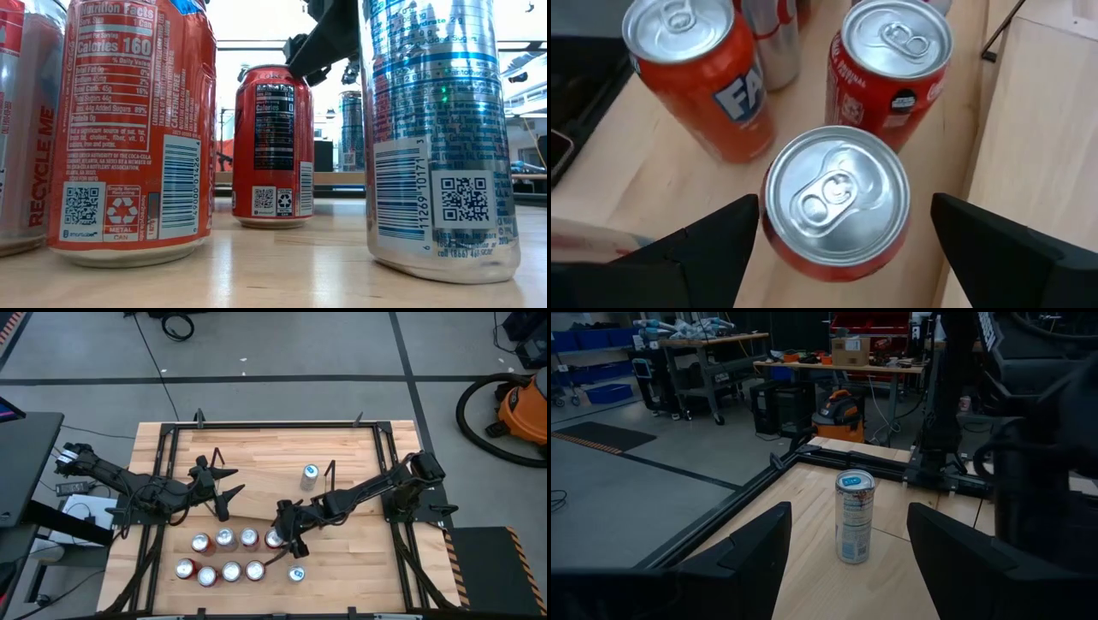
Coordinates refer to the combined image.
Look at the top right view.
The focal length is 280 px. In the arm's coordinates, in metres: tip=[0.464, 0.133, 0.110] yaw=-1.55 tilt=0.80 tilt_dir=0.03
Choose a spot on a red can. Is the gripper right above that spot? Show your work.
Red can: pixel (835, 199)
Going straight down, the gripper lands at: (848, 202)
Gap right in the picture ≈ -0.006 m
Gap up in the picture ≈ 0.000 m
Picture right, in the arm's axes = (cos(yaw), sin(yaw)) = (cos(-1.55), sin(-1.55)) = (0.021, -1.000)
Picture up, in the arm's axes = (-sin(yaw), cos(yaw)) = (1.000, 0.021)
Move = gap right × picture right + gap up × picture up = -0.006 × (0.021, -1.000) + 0.000 × (1.000, 0.021) = (0.000, 0.006) m
Goal = tip + move = (0.464, 0.133) + (0.000, 0.006) = (0.464, 0.139) m
Distance to move = √(0.000² + 0.006²) = 0.006 m
Lined up (within 0.02 m)? 0.006 < 0.02, so yes
